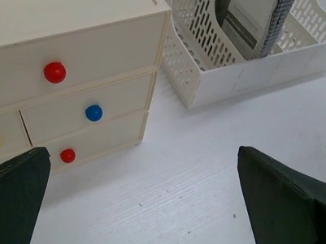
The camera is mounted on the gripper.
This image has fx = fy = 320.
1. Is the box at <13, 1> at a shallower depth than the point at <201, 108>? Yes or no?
yes
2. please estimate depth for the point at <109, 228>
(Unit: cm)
It's roughly 40.3 cm from the lens.
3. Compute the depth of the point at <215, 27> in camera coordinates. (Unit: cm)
Depth: 54.6 cm.
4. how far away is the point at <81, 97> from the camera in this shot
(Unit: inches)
Roughly 13.0 in.
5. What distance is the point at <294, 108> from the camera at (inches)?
22.6 in, roughly.
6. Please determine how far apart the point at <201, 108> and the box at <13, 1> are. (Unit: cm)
It comes to 34.6 cm.
